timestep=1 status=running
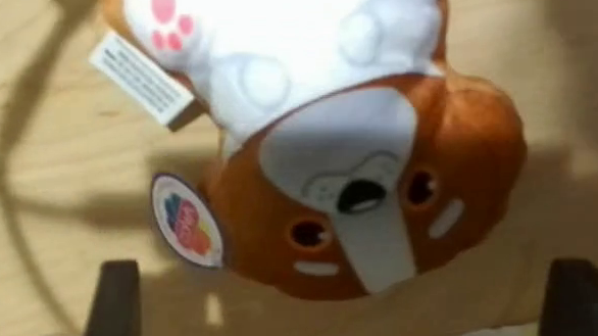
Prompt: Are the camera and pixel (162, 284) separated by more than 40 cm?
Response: no

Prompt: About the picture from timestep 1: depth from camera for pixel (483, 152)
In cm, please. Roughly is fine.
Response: 23 cm

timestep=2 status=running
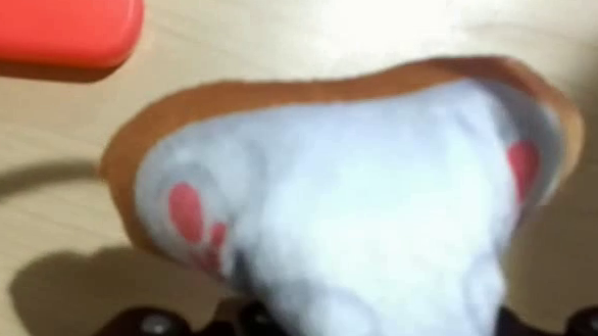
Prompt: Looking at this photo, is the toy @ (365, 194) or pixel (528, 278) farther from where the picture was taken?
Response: pixel (528, 278)

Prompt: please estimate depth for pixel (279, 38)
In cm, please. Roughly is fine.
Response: 26 cm

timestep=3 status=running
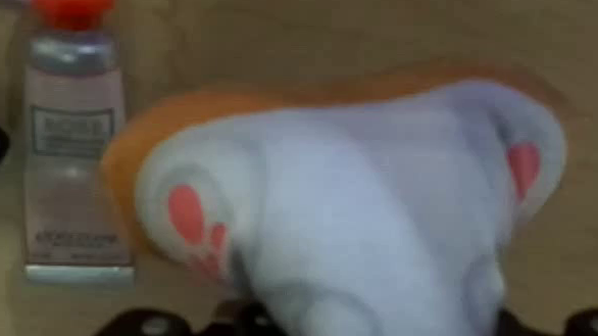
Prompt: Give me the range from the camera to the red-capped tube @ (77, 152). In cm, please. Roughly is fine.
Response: 17 cm

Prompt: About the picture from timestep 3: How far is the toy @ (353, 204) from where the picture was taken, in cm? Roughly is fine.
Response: 13 cm

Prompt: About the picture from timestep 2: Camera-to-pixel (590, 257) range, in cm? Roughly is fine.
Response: 27 cm

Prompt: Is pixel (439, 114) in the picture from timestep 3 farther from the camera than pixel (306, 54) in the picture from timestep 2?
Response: no

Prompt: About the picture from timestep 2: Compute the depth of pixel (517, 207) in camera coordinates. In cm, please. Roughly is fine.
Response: 14 cm

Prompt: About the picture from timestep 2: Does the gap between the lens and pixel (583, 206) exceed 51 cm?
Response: no

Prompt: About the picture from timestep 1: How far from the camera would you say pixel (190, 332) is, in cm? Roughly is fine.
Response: 32 cm

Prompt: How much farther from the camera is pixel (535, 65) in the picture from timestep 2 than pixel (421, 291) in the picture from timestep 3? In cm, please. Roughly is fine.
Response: 15 cm

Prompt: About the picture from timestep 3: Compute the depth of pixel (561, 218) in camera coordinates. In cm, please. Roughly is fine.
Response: 22 cm

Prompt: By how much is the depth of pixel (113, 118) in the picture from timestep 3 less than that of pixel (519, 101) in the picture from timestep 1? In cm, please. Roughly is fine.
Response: 10 cm

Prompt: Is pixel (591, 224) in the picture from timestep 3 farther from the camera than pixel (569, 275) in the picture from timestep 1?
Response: yes

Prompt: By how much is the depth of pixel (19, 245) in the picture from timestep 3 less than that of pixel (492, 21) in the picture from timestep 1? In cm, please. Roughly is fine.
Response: 7 cm

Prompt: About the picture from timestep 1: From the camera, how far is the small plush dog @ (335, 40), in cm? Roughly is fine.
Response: 20 cm

